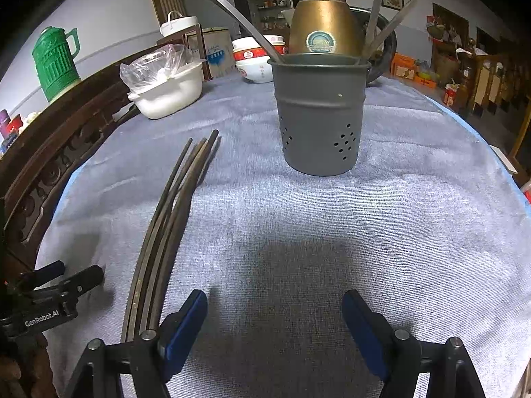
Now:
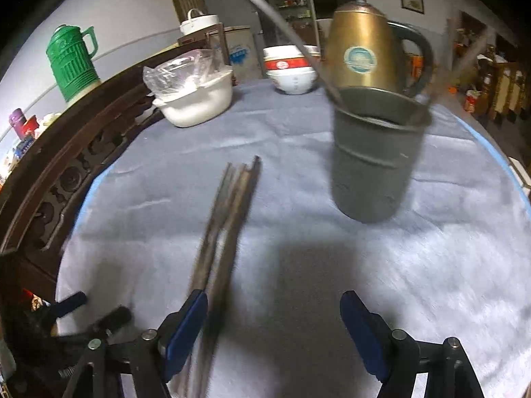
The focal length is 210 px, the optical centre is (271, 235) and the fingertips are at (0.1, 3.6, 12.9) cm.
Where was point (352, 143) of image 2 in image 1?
[294, 92]
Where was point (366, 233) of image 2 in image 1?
[318, 183]
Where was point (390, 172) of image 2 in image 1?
[335, 114]
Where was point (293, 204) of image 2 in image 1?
[246, 166]
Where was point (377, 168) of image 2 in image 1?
[321, 112]
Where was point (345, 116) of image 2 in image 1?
[284, 68]
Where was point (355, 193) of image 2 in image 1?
[302, 143]
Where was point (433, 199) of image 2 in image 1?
[393, 156]
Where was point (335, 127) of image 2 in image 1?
[275, 84]
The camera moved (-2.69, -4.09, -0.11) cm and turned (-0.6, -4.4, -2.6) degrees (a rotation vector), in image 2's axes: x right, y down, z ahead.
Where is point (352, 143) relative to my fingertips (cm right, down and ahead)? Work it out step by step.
In image 1: (294, 92)
Lens distortion: too large to triangulate
Depth: about 12.0 cm
Right of the camera: about 5.3 cm
Down from the camera: about -6.0 cm
From the fingertips = (right, down, depth) - fingertips = (5.3, -6.0, 12.0) - (0.1, 3.6, 12.9) = (5.2, -9.6, -0.9) cm
Between the fingers? no
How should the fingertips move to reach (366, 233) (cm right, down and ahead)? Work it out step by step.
In image 1: (318, 183)
Lens distortion: small
Corrected for the turn = (318, 183) rotated by (0.6, 4.4, 2.6) degrees = (338, 182)
Shift in y = 182 - 233 = -51 px
Pixels from centre = 182 - 235 = -53 px
Depth = (focal length * move down - pixels from centre * move ahead) / shift = (210 * (-4.09) - (-53) * (-0.11)) / (-51) = (-858.9 - 5.83) / (-51) = -864.73 / (-51) = 17.0 cm
Right of the camera: about 8.3 cm
Down from the camera: about -0.1 cm
From the fingertips = (right, down, depth) - fingertips = (8.3, -0.1, 17.0) - (0.1, 3.6, 12.9) = (8.2, -3.7, 4.1) cm
Between the fingers? no
